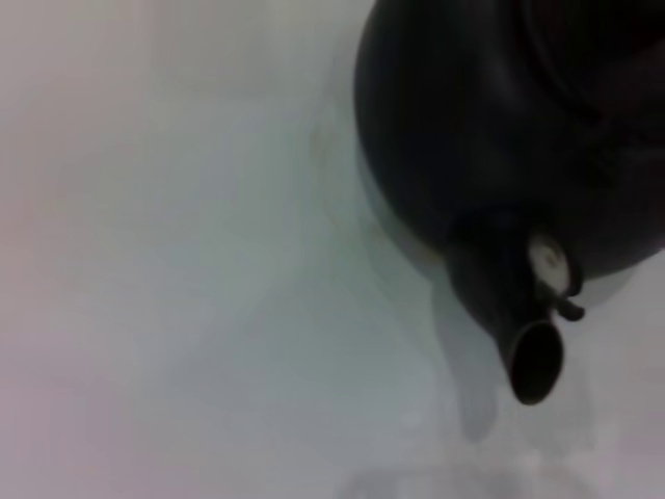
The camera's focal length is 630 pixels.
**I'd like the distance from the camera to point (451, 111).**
About 16.8 centimetres.

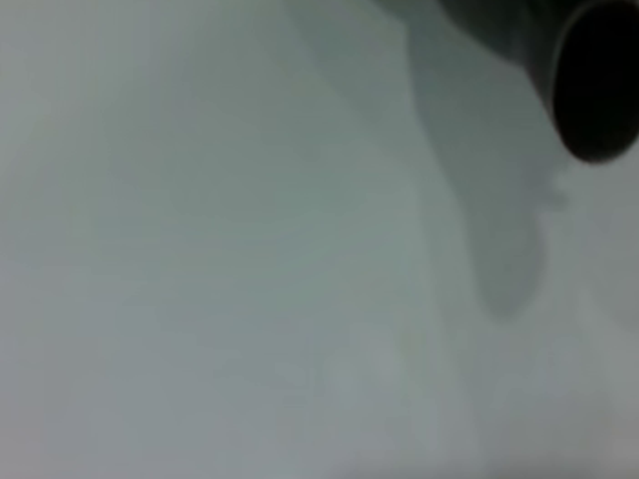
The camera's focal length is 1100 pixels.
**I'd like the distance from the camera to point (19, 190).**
About 18.1 centimetres.

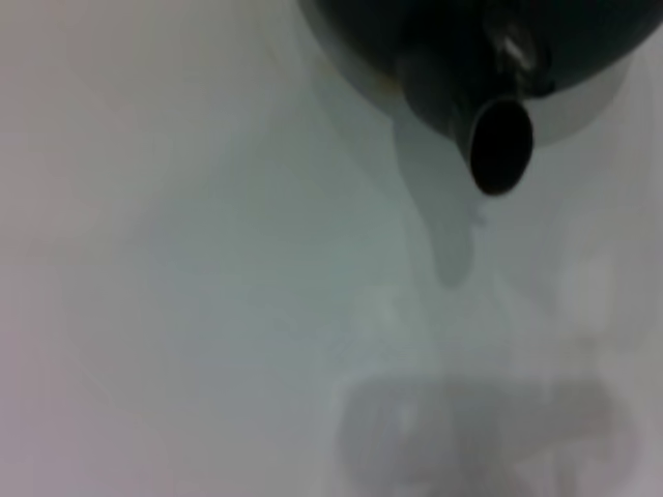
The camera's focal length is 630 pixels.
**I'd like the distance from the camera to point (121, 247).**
About 17.7 centimetres.

